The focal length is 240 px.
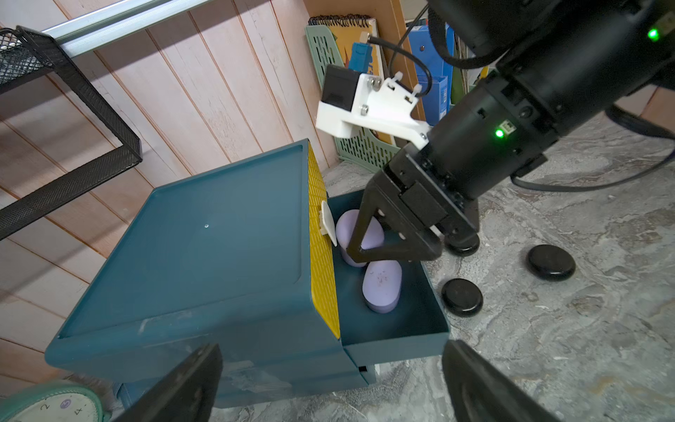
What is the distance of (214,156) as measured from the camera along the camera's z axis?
47.4 cm

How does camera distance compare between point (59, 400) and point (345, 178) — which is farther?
point (345, 178)

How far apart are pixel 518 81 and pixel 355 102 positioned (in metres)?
0.088

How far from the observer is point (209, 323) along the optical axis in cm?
14.6

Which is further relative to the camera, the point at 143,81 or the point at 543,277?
the point at 143,81

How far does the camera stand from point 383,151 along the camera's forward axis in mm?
471

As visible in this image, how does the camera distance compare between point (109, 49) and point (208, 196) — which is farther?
point (109, 49)

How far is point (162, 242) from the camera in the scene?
0.216 meters

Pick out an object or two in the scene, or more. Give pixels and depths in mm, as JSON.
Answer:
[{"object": "drawer", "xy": [219, 238], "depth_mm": 197}]

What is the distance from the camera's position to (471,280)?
33.3 cm

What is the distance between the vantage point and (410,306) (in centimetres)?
23.9

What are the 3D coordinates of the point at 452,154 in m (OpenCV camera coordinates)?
(0.072, -0.034, 0.140)

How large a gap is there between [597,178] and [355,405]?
48.9 cm

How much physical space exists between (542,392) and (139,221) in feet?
1.494

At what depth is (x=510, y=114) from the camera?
11.9cm

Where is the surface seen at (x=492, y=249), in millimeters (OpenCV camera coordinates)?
(241, 48, 354)

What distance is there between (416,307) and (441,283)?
0.129 metres

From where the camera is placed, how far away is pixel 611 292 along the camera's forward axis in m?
0.279
